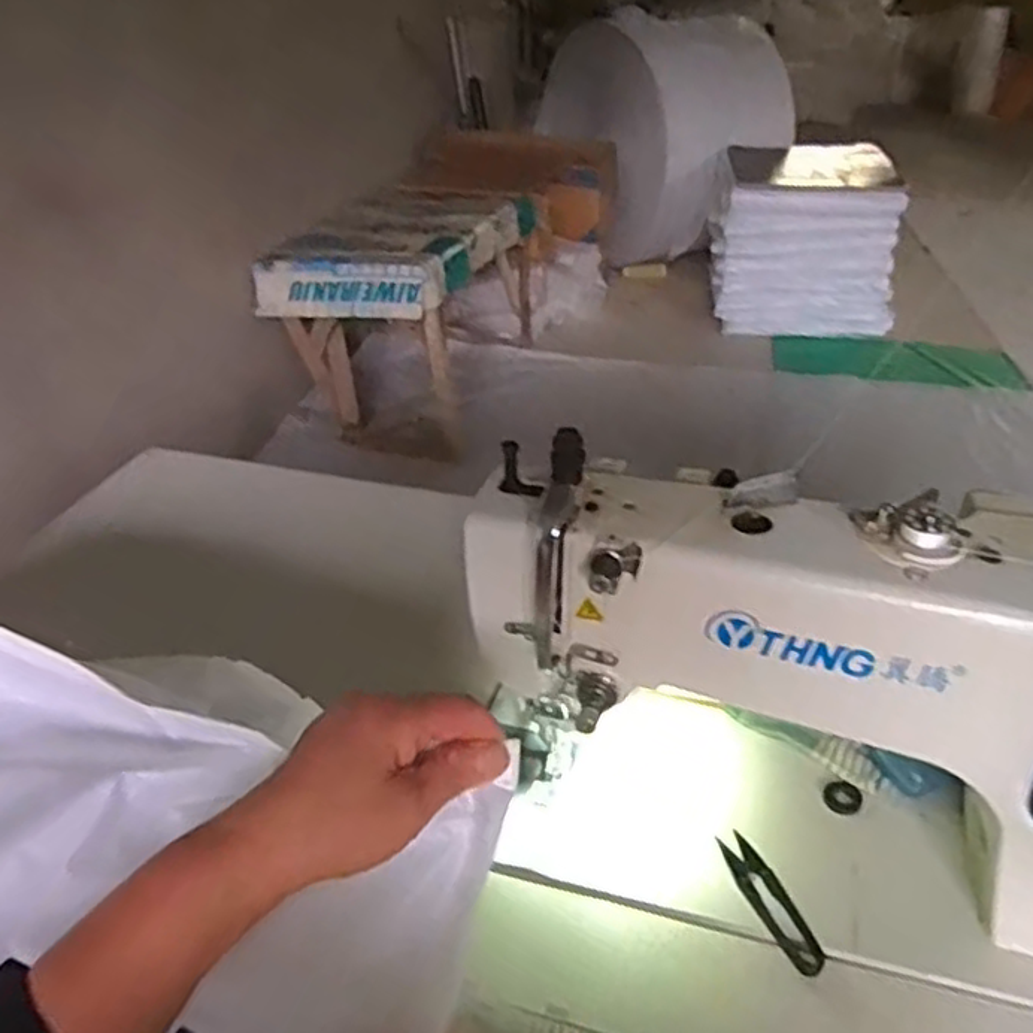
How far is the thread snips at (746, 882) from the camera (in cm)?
53.2
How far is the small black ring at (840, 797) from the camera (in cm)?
59.5
